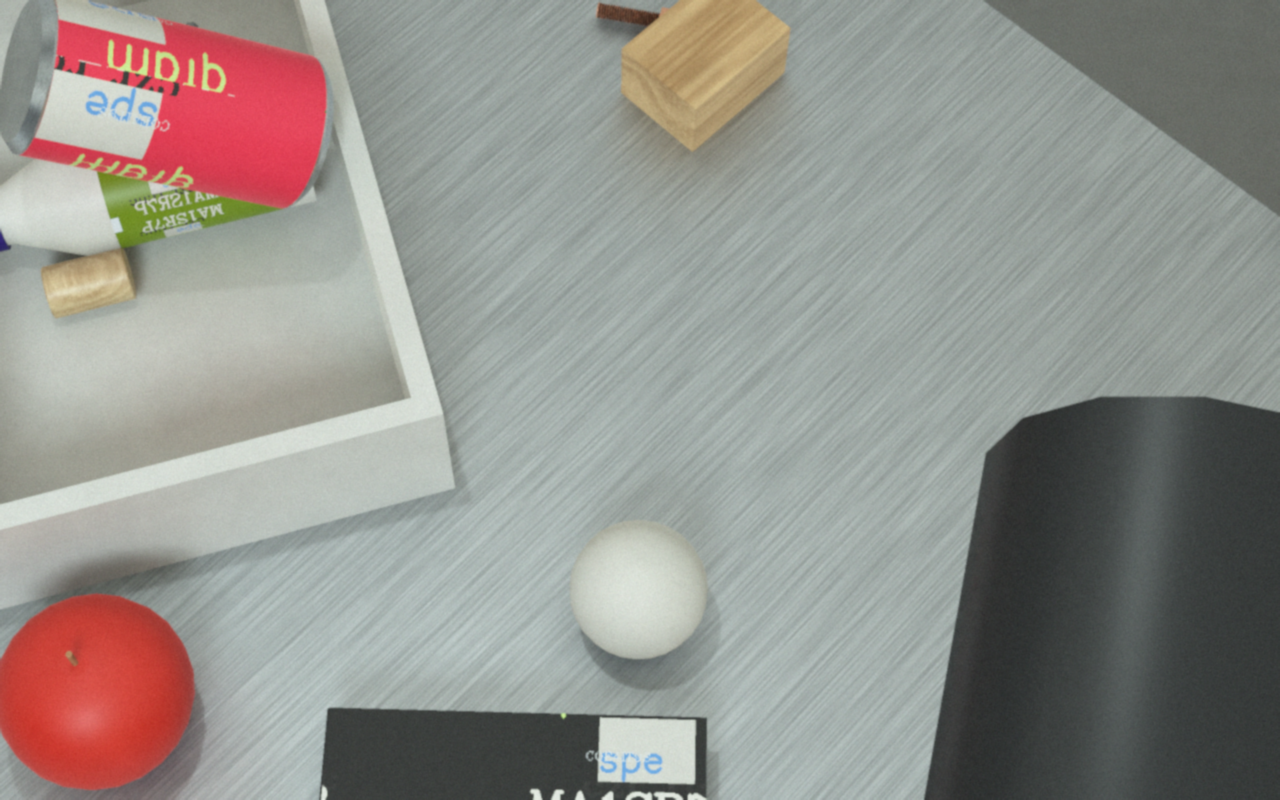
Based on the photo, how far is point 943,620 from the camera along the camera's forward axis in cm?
87.3

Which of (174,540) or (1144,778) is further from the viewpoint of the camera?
(174,540)

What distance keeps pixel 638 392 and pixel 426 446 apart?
0.368 feet

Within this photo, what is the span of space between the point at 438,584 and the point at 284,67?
0.225 m

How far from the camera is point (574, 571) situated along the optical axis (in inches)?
33.03

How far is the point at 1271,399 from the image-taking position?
921mm

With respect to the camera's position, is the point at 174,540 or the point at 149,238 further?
the point at 149,238

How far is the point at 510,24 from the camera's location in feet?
3.290

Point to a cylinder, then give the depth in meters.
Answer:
[88, 283], 0.909 meters

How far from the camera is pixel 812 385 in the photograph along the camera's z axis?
36.24 inches

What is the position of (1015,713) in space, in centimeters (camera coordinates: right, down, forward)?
(6.8, 5.7, 37.6)

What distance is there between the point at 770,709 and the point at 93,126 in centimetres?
36.0

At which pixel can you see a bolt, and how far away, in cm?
[627, 14], 99.6 cm

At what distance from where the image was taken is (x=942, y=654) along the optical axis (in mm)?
867

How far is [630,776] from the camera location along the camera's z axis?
813 mm

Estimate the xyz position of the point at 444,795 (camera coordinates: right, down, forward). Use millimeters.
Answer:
(-76, 155, 808)

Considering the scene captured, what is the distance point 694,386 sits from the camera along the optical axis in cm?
91.9

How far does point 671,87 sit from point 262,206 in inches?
7.59

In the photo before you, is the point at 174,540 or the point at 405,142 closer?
the point at 174,540
